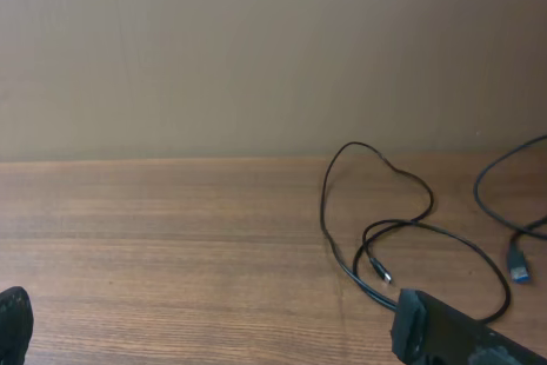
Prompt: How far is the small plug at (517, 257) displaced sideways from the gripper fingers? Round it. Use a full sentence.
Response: The lateral move that lines the hand up with the small plug at (517, 257) is 11 in to the right.

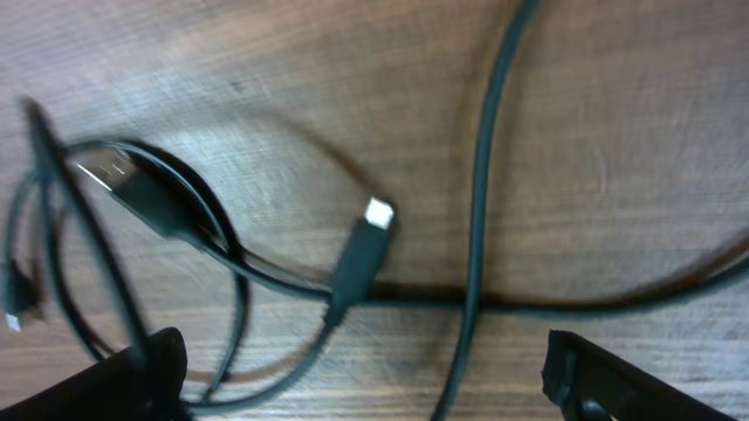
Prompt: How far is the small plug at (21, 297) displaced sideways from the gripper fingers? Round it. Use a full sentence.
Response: The lateral move that lines the hand up with the small plug at (21, 297) is 6 in to the left.

